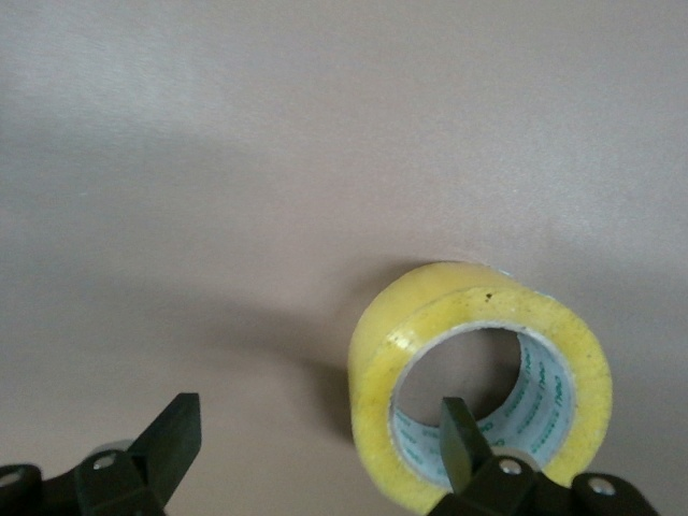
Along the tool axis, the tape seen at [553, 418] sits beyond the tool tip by 1.9 centimetres.
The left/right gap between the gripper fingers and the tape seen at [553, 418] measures 10.1 centimetres right.
